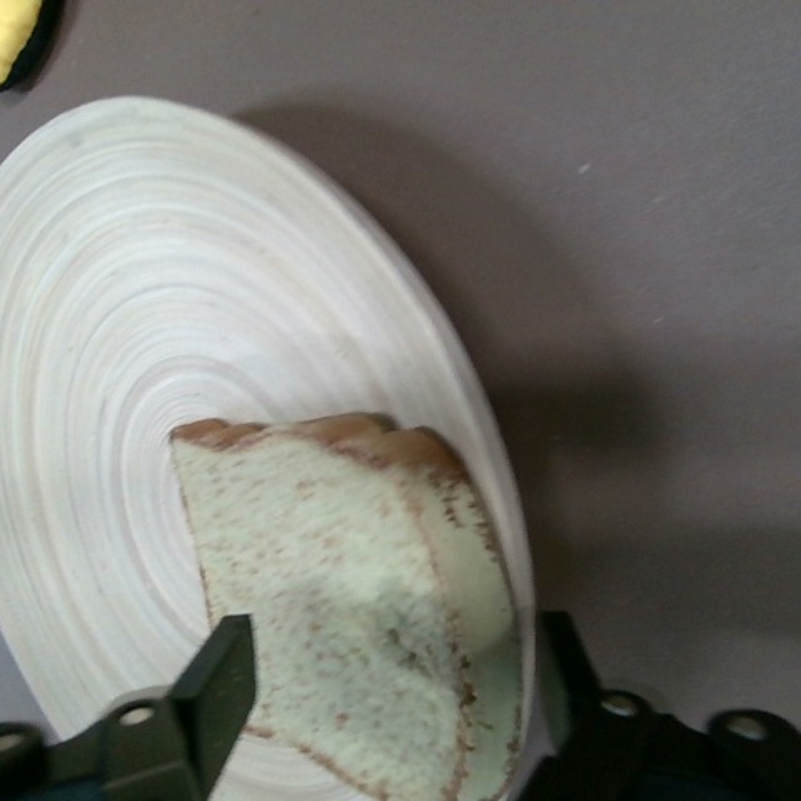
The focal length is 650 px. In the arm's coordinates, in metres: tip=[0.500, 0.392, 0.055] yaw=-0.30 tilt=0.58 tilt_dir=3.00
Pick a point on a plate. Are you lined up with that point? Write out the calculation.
Plate: at (161, 274)
Where the gripper would land: (401, 632)
Error right in the image ≈ -0.124 m
Error up in the image ≈ 0.092 m
Image right, in the arm's axes = (cos(yaw), sin(yaw)) = (cos(-0.30), sin(-0.30)) = (0.955, -0.296)
Image up, in the arm's axes = (-sin(yaw), cos(yaw)) = (0.296, 0.955)
Move = error right * image right + error up * image up = -0.124 * (0.955, -0.296) + 0.092 * (0.296, 0.955) = (-0.091, 0.125) m
New position = tip + move = (0.500, 0.392) + (-0.091, 0.125) = (0.409, 0.517) m
Distance to move = sqrt((-0.091)^2 + 0.125^2) = 0.155 m
Lined up (within 0.02 m)? 0.155 >= 0.02, so no
